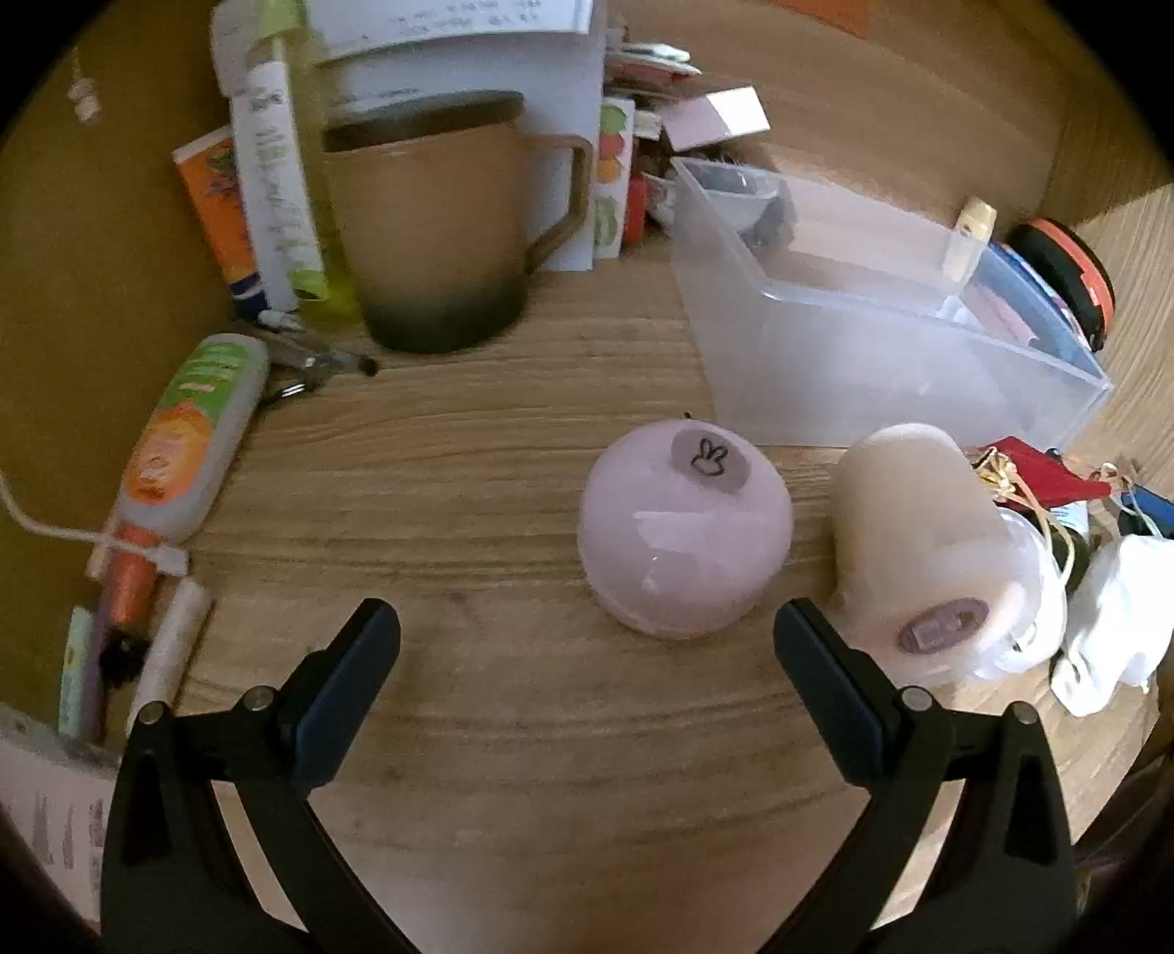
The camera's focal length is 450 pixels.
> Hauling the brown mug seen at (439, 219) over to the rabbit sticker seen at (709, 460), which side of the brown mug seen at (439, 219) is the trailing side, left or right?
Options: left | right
left
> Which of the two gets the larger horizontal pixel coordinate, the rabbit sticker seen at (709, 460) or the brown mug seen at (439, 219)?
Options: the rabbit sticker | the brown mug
the rabbit sticker
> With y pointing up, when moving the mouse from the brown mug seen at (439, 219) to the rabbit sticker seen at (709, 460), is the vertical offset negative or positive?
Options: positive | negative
negative
